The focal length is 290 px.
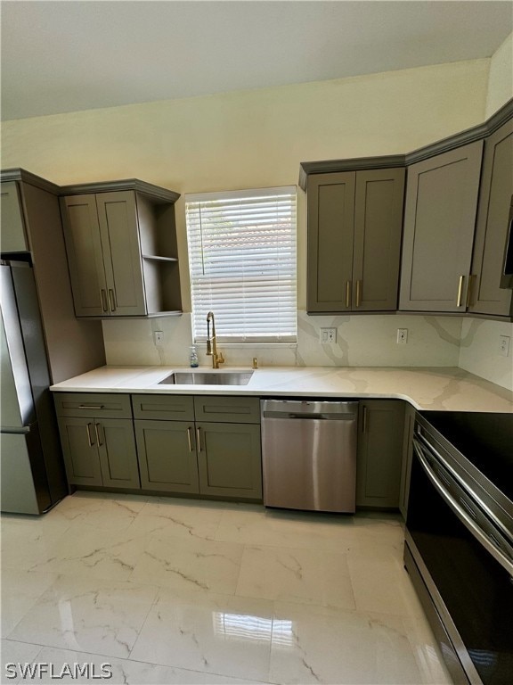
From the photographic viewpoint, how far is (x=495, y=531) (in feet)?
2.94

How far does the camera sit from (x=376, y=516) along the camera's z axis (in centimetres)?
205

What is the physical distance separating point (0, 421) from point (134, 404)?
0.91 m

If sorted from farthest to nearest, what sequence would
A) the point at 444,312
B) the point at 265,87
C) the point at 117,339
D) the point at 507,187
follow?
1. the point at 117,339
2. the point at 265,87
3. the point at 444,312
4. the point at 507,187

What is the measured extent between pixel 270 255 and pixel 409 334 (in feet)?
4.27

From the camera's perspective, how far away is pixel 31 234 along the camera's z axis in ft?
6.53

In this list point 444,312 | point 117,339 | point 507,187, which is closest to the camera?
point 507,187

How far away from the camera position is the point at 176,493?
2.26 metres

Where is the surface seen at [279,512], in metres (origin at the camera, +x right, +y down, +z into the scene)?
(0.17, 1.24, 2.12)

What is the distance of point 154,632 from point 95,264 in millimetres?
2337

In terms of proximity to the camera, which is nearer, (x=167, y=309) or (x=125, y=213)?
(x=125, y=213)

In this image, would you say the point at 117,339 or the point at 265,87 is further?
the point at 117,339

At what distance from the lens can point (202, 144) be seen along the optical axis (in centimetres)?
235

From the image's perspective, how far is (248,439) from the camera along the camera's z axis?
2.05 meters

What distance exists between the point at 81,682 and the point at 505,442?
80.7 inches

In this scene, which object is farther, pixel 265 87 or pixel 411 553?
pixel 265 87

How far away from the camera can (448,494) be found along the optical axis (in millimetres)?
1171

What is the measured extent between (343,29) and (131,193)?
167 cm

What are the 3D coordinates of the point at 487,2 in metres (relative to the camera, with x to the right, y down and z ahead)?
(1.23, -1.81, 1.54)

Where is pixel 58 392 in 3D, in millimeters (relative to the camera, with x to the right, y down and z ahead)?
(-1514, 385, 2207)

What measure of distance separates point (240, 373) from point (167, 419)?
687 millimetres

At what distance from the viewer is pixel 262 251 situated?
243 centimetres

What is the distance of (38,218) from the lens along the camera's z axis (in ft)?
6.70
